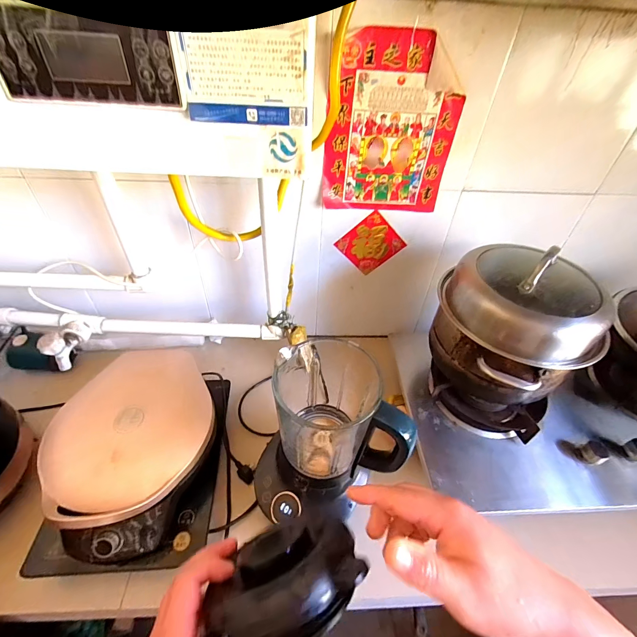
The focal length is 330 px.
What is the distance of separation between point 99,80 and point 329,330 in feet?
2.412

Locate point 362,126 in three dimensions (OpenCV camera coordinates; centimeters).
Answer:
(8.2, -35.9, 61.7)

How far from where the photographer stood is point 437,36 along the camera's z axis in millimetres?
528

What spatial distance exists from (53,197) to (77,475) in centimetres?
55.2

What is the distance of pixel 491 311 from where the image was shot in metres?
0.537

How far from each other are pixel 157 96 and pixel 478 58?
0.538 meters

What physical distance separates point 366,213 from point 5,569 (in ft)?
3.077

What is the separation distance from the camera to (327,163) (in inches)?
25.92

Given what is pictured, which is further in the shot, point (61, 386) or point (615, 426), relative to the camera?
point (61, 386)

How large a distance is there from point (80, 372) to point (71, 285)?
0.731ft

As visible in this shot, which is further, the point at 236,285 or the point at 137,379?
the point at 236,285

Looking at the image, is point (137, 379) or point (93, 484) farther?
point (137, 379)

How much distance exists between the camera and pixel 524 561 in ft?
0.804

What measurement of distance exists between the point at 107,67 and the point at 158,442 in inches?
20.61

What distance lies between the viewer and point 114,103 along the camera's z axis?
0.328 meters

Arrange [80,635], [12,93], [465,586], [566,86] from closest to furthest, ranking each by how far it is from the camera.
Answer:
[465,586]
[12,93]
[566,86]
[80,635]

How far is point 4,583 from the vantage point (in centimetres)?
54.3

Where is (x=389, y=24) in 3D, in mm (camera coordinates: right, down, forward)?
(111, -462, 518)

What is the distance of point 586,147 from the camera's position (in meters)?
0.645

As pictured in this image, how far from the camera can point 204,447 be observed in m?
0.581

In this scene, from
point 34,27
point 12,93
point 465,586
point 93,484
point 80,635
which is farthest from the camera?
point 80,635

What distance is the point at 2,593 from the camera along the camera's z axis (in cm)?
53.9

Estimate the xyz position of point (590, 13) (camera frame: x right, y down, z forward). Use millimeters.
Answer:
(430, -483, 522)
